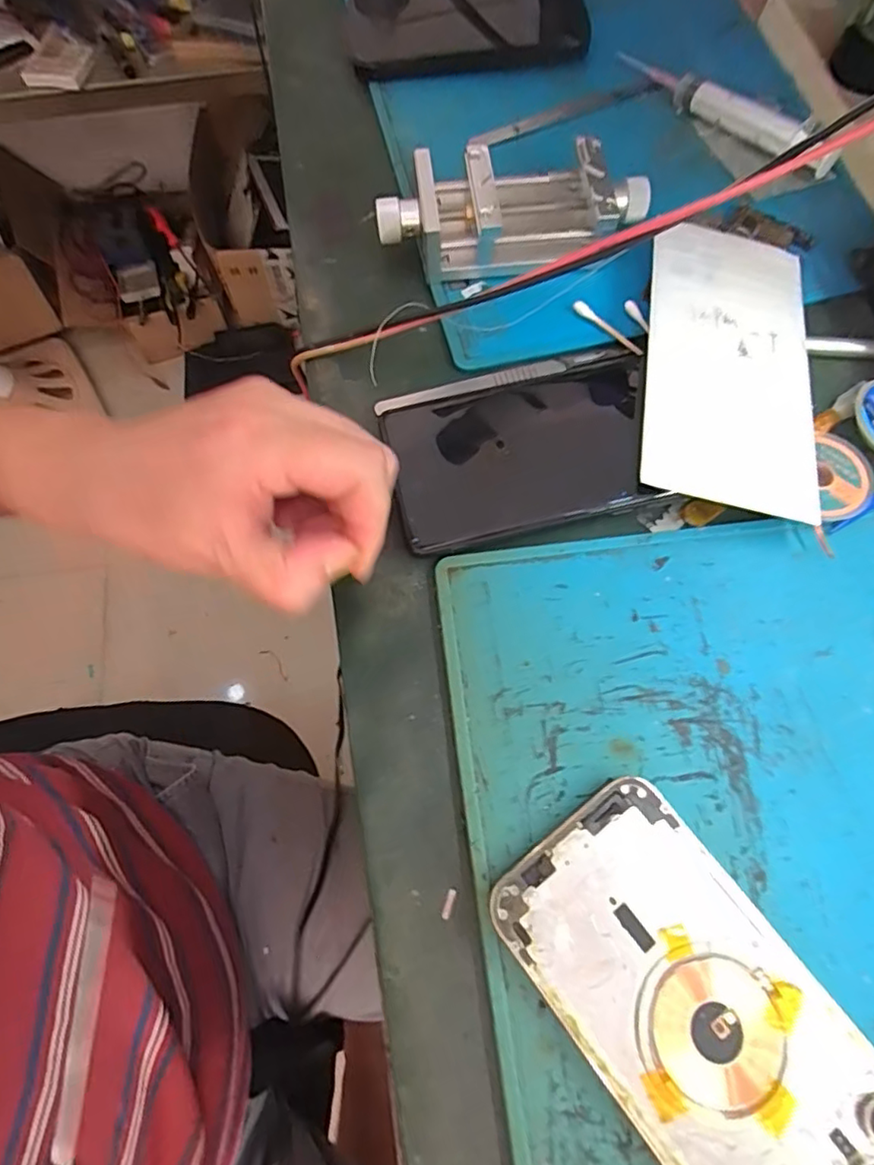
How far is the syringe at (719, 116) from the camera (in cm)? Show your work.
Edge pixels: (618, 54), (836, 160)
Real size ≈ 13.8 cm
Size in pixels = sqrt((836 - 618)^2 + (160 - 54)^2) = 242 px
Focal length ≈ 600 px
Distance from the camera = focal length * real size / size in pixels = 600 * 13.8 / 242 = 34.2 cm
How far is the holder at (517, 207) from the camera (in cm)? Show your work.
Edge pixels: (376, 221), (651, 195)
Real size ≈ 14.3 cm
Size in pixels = sqrt((651 - 376)^2 + (221 - 195)^2) = 276 px
Distance from the camera = focal length * real size / size in pixels = 600 * 14.3 / 276 = 31.1 cm
